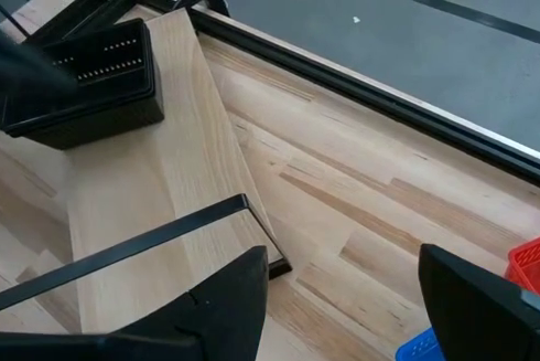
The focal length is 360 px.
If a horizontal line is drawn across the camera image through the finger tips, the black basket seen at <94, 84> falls above it.
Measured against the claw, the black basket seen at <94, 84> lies left.
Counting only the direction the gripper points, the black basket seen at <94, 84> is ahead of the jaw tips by 309 mm.
